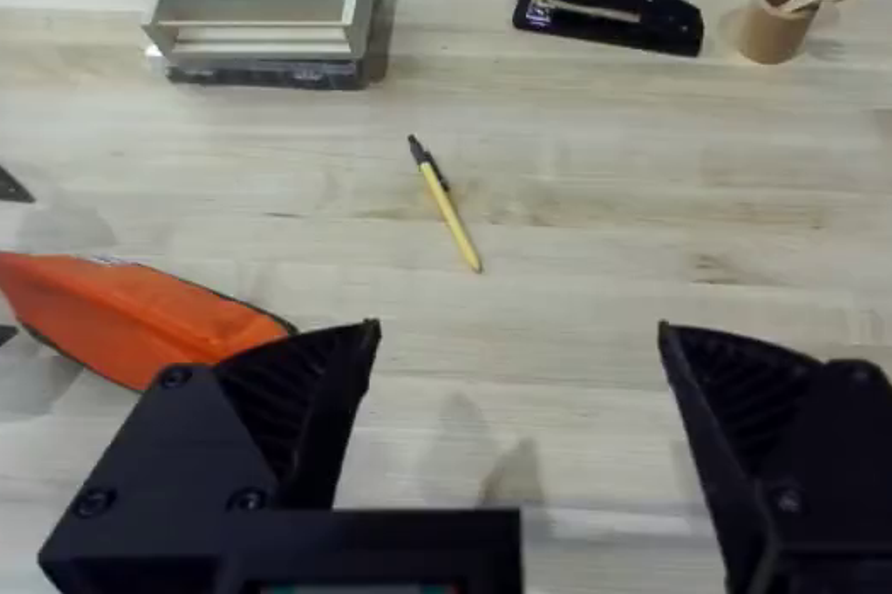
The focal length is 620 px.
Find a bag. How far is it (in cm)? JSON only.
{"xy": [123, 314], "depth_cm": 43.2}
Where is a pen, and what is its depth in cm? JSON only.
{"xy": [446, 206], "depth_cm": 53.4}
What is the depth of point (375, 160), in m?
0.565
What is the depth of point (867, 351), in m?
0.482
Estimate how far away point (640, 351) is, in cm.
48.8
